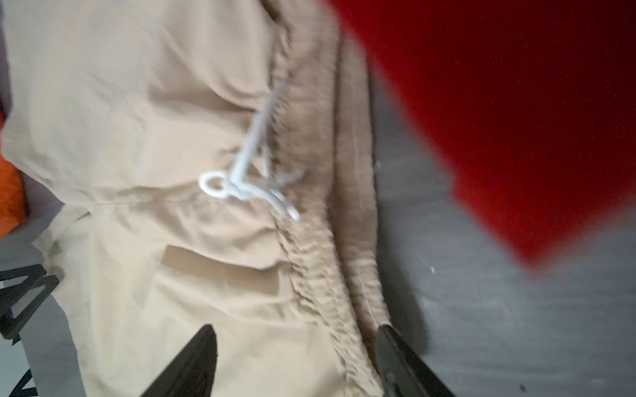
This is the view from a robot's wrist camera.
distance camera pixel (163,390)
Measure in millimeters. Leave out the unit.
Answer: 60
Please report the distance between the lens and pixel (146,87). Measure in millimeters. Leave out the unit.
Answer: 174
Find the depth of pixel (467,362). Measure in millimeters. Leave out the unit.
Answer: 155
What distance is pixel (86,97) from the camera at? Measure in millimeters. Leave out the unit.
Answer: 258
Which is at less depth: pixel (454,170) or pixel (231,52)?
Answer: pixel (454,170)
